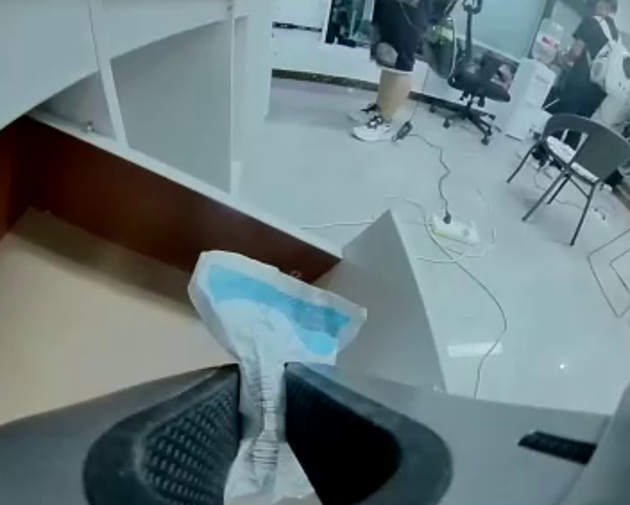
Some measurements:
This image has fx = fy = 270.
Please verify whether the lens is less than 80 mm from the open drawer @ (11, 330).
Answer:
no
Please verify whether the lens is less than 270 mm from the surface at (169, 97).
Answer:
no
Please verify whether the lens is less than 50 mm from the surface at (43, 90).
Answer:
no
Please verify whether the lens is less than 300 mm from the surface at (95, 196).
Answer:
yes
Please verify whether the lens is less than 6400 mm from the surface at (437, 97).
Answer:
yes
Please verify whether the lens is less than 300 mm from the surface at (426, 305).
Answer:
yes
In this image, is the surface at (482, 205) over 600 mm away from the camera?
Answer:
yes
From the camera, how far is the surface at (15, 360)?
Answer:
about 109 mm
